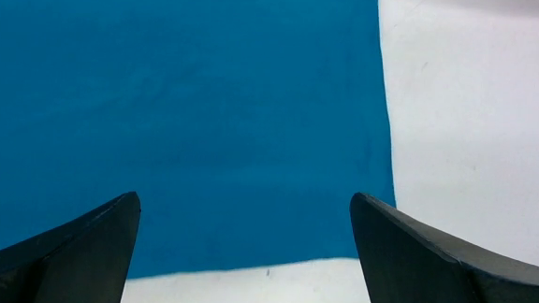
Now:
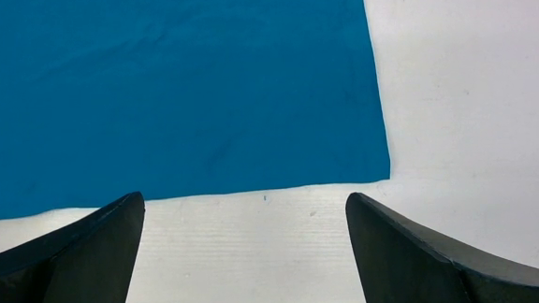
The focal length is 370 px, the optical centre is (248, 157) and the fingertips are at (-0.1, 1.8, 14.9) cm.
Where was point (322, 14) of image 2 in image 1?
[339, 79]
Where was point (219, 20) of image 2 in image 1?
[225, 79]
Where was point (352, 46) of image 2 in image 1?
[368, 114]
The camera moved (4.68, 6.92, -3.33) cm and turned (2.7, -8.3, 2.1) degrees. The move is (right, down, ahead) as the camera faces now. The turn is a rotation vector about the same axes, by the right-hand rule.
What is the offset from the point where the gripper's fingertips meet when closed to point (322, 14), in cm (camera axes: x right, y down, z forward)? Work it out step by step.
Match in image 1: (339, 79)
Lens distortion: small
Without the rotation = (339, 79) rotated by (-2.7, 8.3, -2.1) degrees = (394, 89)
Parallax in y = 89 - 14 = 75 px
Pixels from centre = 89 - 157 = -68 px
Depth = (focal length * move down - pixels from centre * move ahead) / parallax = (370 * 6.92 - (-68) * (-3.33)) / 75 = (2560.4 - 226.44) / 75 = 2333.96 / 75 = 31.1 cm
Right of the camera = (x - centre x) * depth / focal length = (322 - 248) * 31.1 / 370 = 6.2 cm
Down from the camera = (y - centre y) * depth / focal length = (14 - 157) * 31.1 / 370 = -12.0 cm
Offset = (right, down, depth) - fingertips = (6.2, -12.0, 31.1) - (-0.1, 1.8, 14.9) = (6.3, -13.8, 16.2) cm
Between the fingers? no
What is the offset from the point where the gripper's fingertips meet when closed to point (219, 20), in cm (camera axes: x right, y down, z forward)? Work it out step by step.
Match in image 1: (225, 79)
Lens distortion: small
Without the rotation = (225, 79) rotated by (-2.7, 8.3, -2.1) degrees = (276, 97)
Parallax in y = 97 - 20 = 77 px
Pixels from centre = 97 - 157 = -60 px
Depth = (focal length * move down - pixels from centre * move ahead) / parallax = (370 * 6.92 - (-60) * (-3.33)) / 77 = (2560.4 - 199.8) / 77 = 2360.6 / 77 = 30.7 cm
Right of the camera = (x - centre x) * depth / focal length = (219 - 248) * 30.7 / 370 = -2.4 cm
Down from the camera = (y - centre y) * depth / focal length = (20 - 157) * 30.7 / 370 = -11.4 cm
Offset = (right, down, depth) - fingertips = (-2.4, -11.4, 30.7) - (-0.1, 1.8, 14.9) = (-2.3, -13.2, 15.8) cm
Between the fingers? no
